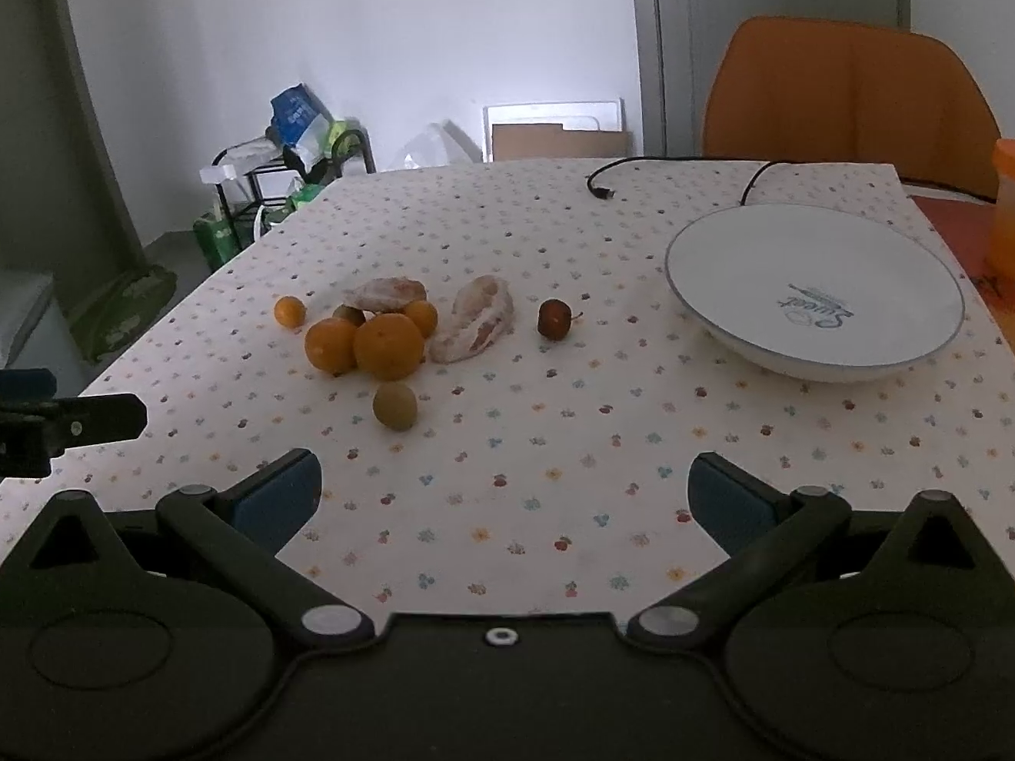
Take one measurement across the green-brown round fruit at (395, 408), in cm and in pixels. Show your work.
Actual size ~ 2.7 cm
Endpoints: (395, 382), (395, 430)
Size in pixels = 430 - 382 = 48 px
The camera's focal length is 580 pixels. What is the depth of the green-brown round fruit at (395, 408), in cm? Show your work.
Distance = focal length * actual size / size in pixels = 580 * 2.7 / 48 = 32.6 cm
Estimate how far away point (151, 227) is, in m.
2.485
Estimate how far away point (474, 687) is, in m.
0.047
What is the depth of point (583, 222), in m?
0.501
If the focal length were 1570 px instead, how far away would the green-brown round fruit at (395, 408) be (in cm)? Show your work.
Distance = focal length * actual size / size in pixels = 1570 * 2.7 / 48 = 88.3 cm
